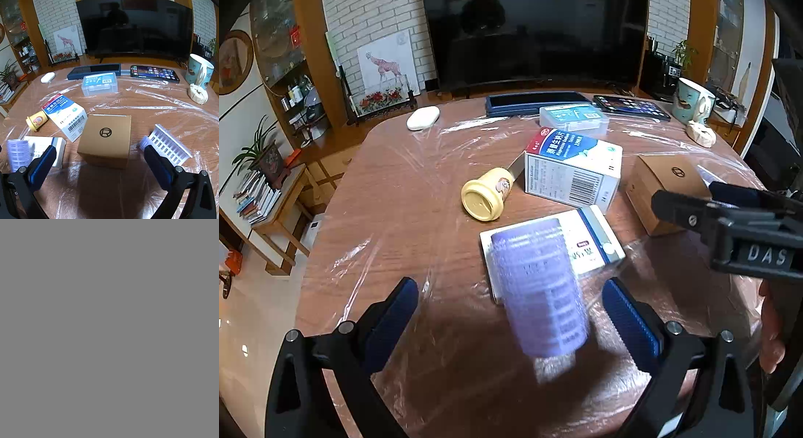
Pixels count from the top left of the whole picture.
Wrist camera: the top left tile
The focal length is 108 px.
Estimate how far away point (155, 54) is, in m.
0.921
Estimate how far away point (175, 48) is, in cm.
77.0
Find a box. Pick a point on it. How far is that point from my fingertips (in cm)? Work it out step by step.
Where the fingertips would meet: at (102, 147), depth ≈ 12.9 cm
Box: at (106, 139), depth ≈ 12.0 cm
Forward = object depth - fingertip depth = 12.0 - 12.9 = -0.9 cm
Right of the fingertips ≈ 0.4 cm
Down from the fingertips ≈ -1.2 cm
Straight-line distance = √(forward² + right² + down²) = √((-0.9)² + 0.4² + (-1.2)²) = 1.6 cm
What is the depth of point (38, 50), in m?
1.183
